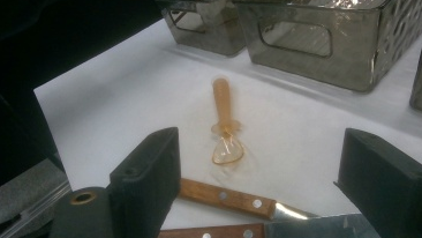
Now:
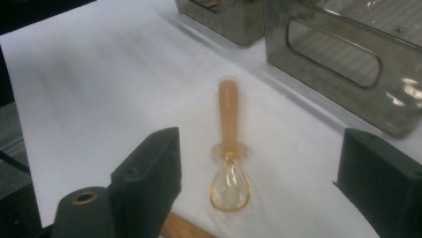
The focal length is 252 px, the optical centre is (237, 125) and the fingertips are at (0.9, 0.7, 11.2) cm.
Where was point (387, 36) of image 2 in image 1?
[328, 10]
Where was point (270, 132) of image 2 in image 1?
[258, 109]
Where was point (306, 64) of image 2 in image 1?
[280, 53]
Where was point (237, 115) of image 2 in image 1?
[229, 102]
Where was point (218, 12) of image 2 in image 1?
[206, 32]
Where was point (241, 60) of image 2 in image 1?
[230, 66]
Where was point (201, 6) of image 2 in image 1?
[192, 31]
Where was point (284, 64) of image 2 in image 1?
[265, 60]
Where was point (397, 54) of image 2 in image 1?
[338, 21]
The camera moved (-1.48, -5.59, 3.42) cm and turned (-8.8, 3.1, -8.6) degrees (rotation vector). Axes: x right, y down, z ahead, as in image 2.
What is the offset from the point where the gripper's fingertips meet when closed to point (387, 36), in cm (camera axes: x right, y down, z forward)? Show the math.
In image 1: (328, 10)
Lens distortion: small
Without the rotation = (328, 10) rotated by (8.8, -3.1, 8.6) degrees = (340, -22)
Parallax in y = -22 - 36 = -58 px
Pixels from centre = -22 - 125 = -147 px
Depth = (focal length * move down - pixels from centre * move ahead) / parallax = (252 * (-5.59) - (-147) * 3.42) / (-58) = (-1408.68 - (-502.74)) / (-58) = -905.94 / (-58) = 15.6 cm
Right of the camera ≈ 9.5 cm
Down from the camera ≈ -5.6 cm
From the fingertips = (right, down, depth) - fingertips = (9.5, -5.6, 15.6) - (0.9, 0.7, 11.2) = (8.6, -6.3, 4.4) cm
Between the fingers? no
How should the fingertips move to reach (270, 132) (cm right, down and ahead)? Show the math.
In image 1: (258, 109)
Lens distortion: small
Without the rotation = (258, 109) rotated by (8.8, -3.1, 8.6) degrees = (250, 72)
Parallax in y = 72 - 132 = -60 px
Pixels from centre = 72 - 125 = -53 px
Depth = (focal length * move down - pixels from centre * move ahead) / parallax = (252 * (-5.59) - (-53) * 3.42) / (-60) = (-1408.68 - (-181.26)) / (-60) = -1227.42 / (-60) = 20.5 cm
Right of the camera = (x - centre x) * depth / focal length = (270 - 237) * 20.5 / 252 = 2.7 cm
Down from the camera = (y - centre y) * depth / focal length = (132 - 125) * 20.5 / 252 = 0.6 cm
From the fingertips = (right, down, depth) - fingertips = (2.7, 0.6, 20.5) - (0.9, 0.7, 11.2) = (1.8, -0.1, 9.3) cm
Between the fingers? no
